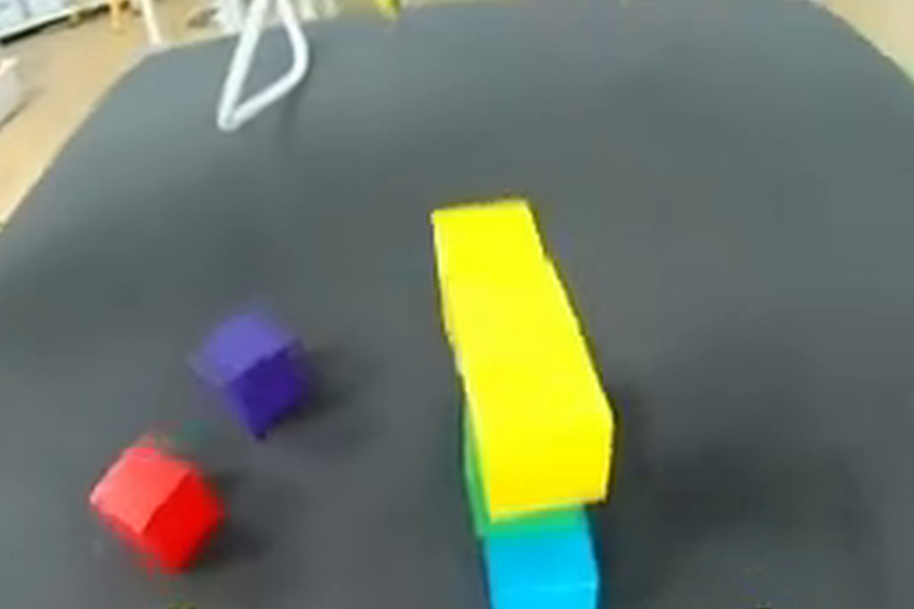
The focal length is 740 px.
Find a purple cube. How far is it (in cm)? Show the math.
Position in the image: (253, 358)
Edge pixels: (224, 397), (292, 337)
Span in the image = sqrt((292 - 224)**2 + (397 - 337)**2) = 91 px
Actual span ~ 3.5 cm
Depth = focal length * actual span / span in the image = 740 * 3.5 / 91 = 28.5 cm
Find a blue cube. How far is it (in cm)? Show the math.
Position in the image: (541, 575)
Edge pixels: (487, 581), (598, 565)
Span in the image = sqrt((598 - 487)**2 + (581 - 565)**2) = 112 px
Actual span ~ 3.2 cm
Depth = focal length * actual span / span in the image = 740 * 3.2 / 112 = 21.1 cm
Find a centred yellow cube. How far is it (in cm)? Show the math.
Position in the image: (541, 418)
Edge pixels: (530, 359), (556, 507)
Span in the image = sqrt((556 - 530)**2 + (507 - 359)**2) = 150 px
Actual span ~ 3.6 cm
Depth = focal length * actual span / span in the image = 740 * 3.6 / 150 = 17.8 cm
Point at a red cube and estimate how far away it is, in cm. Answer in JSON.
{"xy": [152, 498], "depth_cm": 22.9}
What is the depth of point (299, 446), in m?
0.279
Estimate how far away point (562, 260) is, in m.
0.347
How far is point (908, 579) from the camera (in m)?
0.216
